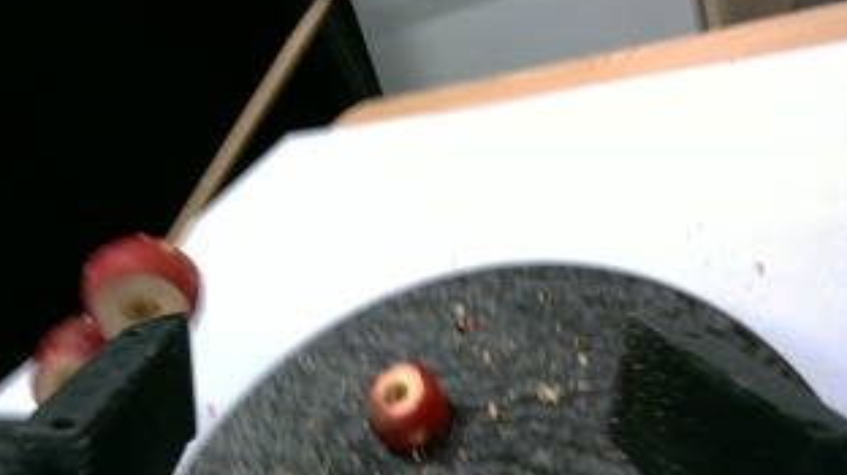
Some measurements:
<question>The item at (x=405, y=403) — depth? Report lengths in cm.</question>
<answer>Around 20.1 cm</answer>
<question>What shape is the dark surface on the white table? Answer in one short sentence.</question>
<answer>It has a rounded, curved edge like a circle.</answer>
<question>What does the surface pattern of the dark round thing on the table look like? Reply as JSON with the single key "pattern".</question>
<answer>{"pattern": "mottled dark grey and black"}</answer>
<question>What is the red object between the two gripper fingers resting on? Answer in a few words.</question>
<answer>The dark grey round surface</answer>
